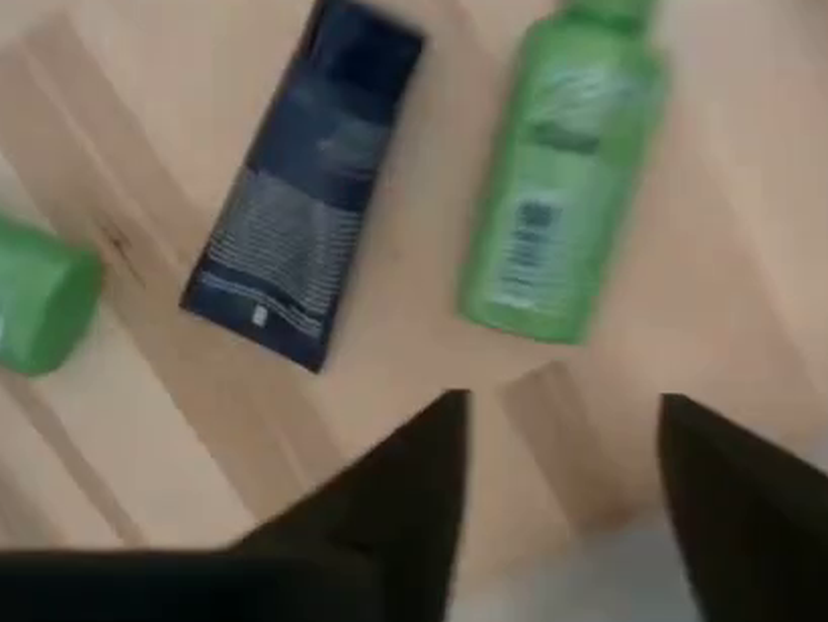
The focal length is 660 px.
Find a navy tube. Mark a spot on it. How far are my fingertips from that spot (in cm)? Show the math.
Where the fingertips would meet: pixel (569, 421), depth ~ 10.9 cm
Navy tube: pixel (304, 195), depth ~ 17.0 cm
Forward = object depth - fingertip depth = 17.0 - 10.9 = 6.1 cm
Right of the fingertips ~ -6.2 cm
Down from the fingertips ~ -4.8 cm
Total distance = sqrt(forward**2 + right**2 + down**2) = sqrt(6.1**2 + (-6.2)**2 + (-4.8)**2) = 9.9 cm
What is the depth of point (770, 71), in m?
0.182
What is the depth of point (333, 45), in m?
0.154
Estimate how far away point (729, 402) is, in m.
0.205
